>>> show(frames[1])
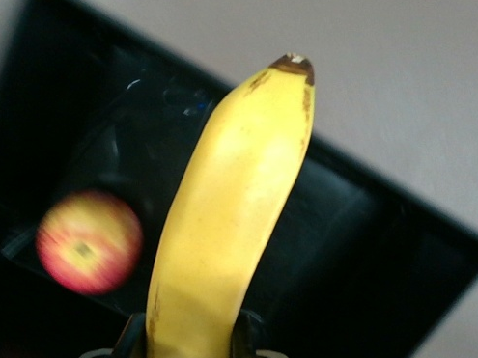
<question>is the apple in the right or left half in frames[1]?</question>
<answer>left</answer>
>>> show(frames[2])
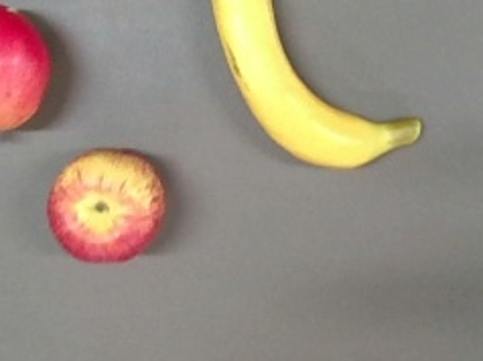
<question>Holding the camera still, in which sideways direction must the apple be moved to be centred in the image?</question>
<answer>right</answer>
